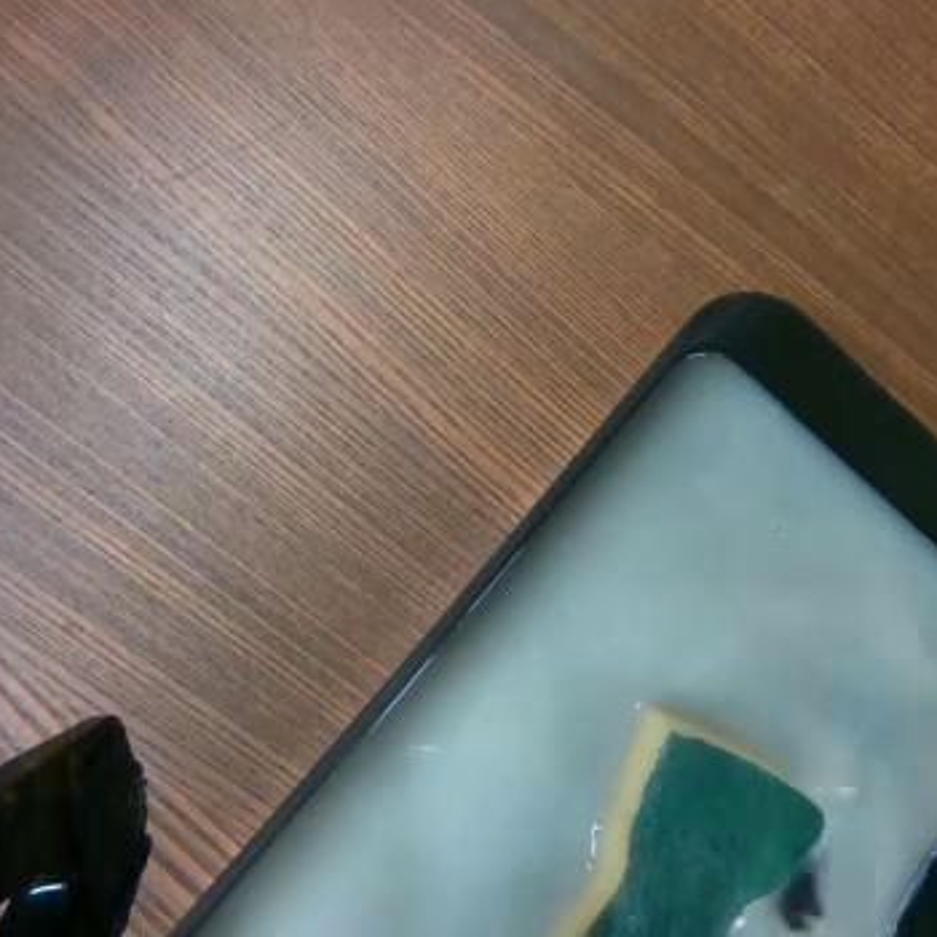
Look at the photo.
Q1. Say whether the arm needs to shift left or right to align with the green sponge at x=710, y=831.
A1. Looks like right.

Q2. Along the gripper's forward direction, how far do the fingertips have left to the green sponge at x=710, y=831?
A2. 9.9 centimeters more.

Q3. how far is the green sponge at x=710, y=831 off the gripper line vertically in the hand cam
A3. Just 12.6 centimeters down.

